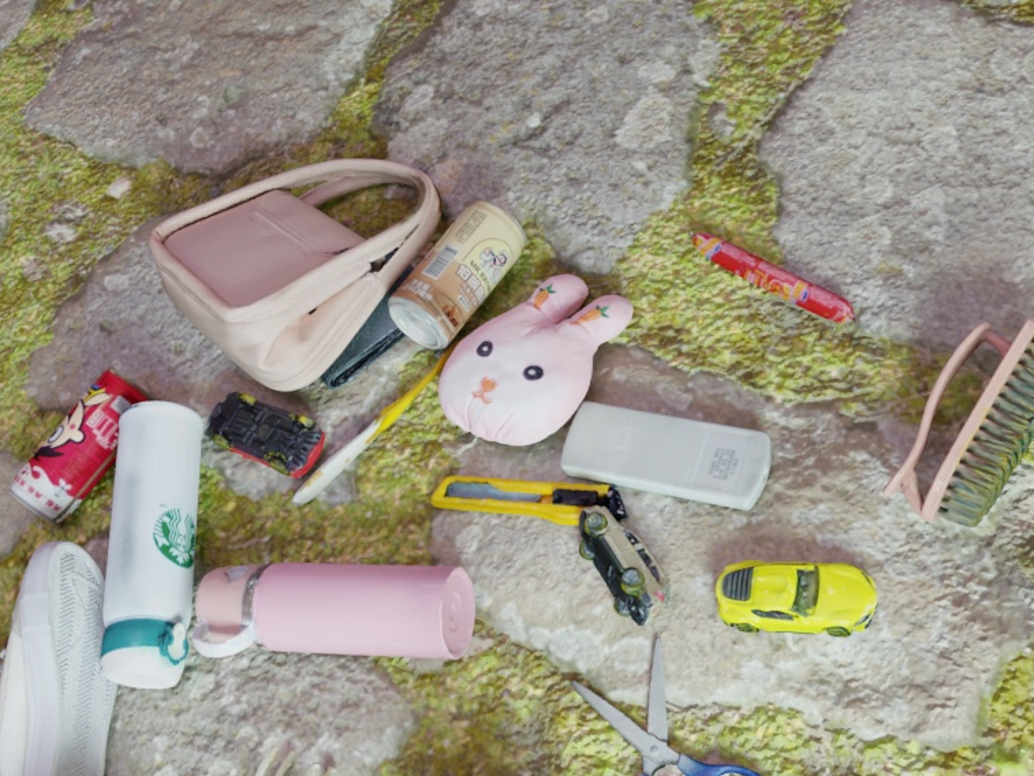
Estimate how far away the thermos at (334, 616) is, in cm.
89.5
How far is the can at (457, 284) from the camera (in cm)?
99.5
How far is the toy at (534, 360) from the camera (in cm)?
95.4
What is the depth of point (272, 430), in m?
0.993
